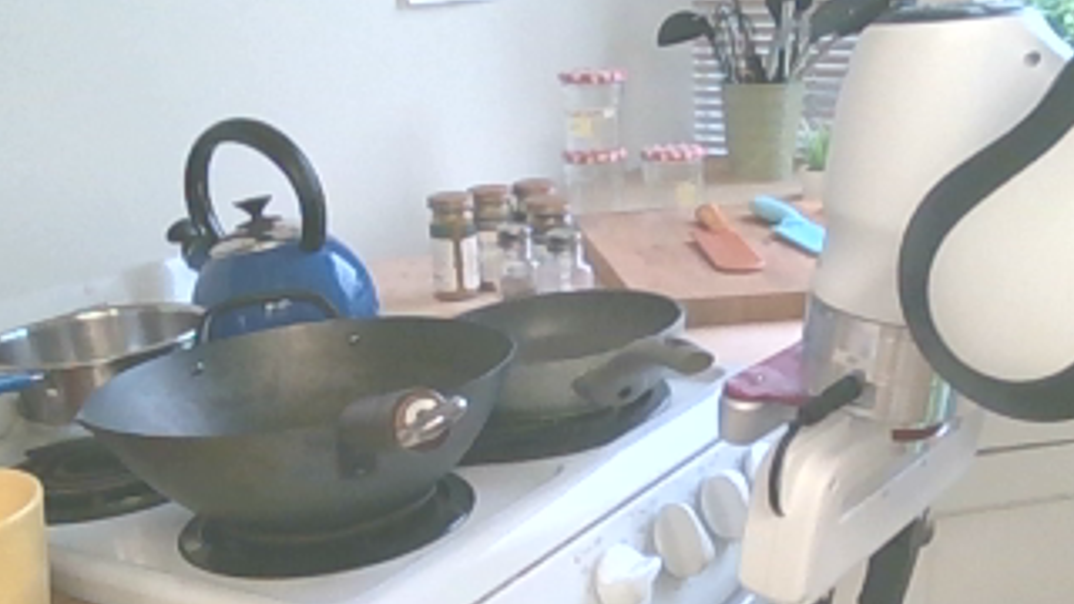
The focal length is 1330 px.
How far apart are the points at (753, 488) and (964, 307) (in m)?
0.15
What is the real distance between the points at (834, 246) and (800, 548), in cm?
13.7
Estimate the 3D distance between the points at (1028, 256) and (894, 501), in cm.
21.8
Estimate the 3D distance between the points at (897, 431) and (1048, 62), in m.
0.17
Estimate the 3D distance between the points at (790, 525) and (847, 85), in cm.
19.2
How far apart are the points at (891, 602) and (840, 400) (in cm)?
18.2
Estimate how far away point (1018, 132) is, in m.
0.46
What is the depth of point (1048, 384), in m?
0.47
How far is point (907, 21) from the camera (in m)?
0.55
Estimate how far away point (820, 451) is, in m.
0.58
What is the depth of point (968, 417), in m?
0.71
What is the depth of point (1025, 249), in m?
0.46
